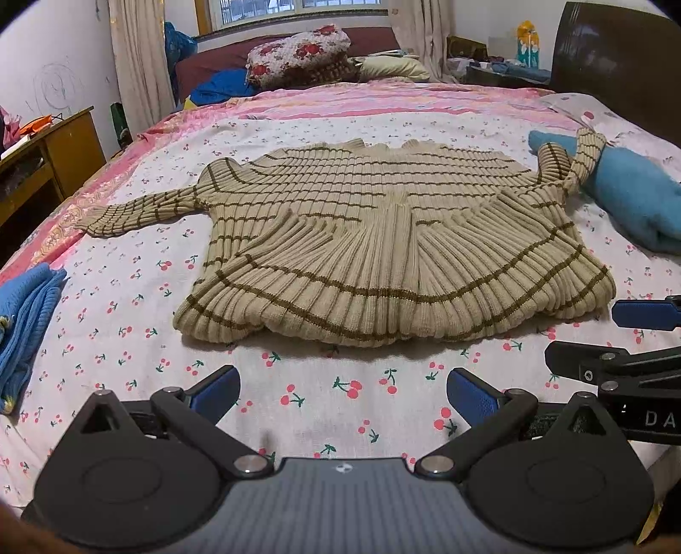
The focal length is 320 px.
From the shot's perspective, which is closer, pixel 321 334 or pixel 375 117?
pixel 321 334

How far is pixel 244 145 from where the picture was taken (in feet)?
1.660

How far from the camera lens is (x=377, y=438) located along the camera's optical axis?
0.171 metres

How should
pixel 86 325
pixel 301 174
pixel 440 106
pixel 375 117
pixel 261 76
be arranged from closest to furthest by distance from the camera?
pixel 86 325 → pixel 301 174 → pixel 375 117 → pixel 440 106 → pixel 261 76

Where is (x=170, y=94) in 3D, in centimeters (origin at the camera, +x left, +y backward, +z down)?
(124.9, -170.4, -145.1)

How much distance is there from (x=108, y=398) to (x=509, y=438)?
11.7cm

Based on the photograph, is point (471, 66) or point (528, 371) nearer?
point (528, 371)

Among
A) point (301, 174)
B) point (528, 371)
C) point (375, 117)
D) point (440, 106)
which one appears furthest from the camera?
point (440, 106)

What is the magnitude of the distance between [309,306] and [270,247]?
8.9cm

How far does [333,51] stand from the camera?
4.497ft

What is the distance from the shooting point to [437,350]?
0.206 m

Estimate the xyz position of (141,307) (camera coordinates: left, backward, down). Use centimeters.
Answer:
(18.1, -24.3, 1.0)

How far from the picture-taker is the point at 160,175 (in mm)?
493

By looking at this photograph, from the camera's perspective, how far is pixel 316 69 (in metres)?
1.453

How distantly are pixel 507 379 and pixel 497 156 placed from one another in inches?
14.15

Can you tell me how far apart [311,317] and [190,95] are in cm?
213.7

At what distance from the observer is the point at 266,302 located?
0.639ft

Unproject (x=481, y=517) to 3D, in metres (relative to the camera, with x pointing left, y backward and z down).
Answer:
(-0.025, -0.042, 0.040)

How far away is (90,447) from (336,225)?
0.856 feet

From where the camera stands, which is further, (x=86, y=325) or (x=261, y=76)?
(x=261, y=76)

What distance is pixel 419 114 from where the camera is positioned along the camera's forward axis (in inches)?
24.79

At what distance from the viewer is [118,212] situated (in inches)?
15.55

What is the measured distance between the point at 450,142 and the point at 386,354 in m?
0.446
